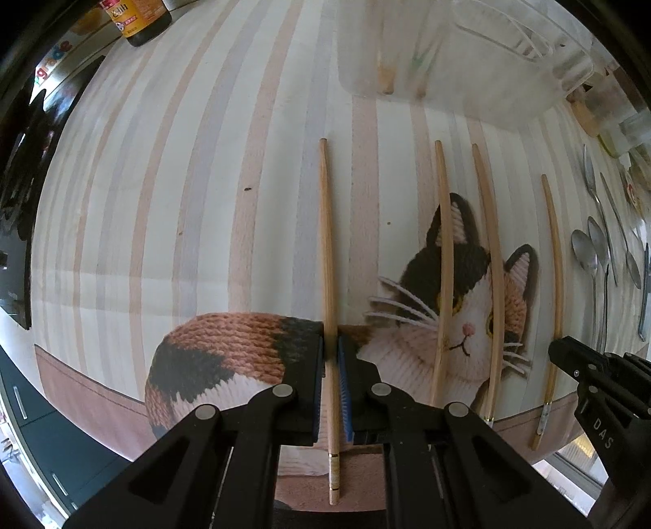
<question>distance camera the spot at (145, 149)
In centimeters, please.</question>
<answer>13 cm</answer>
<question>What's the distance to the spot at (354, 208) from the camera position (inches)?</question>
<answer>5 in</answer>
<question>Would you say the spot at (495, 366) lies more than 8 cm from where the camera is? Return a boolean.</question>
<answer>True</answer>
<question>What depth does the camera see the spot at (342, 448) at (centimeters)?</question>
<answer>12 cm</answer>
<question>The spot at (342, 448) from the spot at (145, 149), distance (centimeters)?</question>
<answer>24 cm</answer>
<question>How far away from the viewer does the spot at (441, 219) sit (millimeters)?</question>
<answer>123 mm</answer>
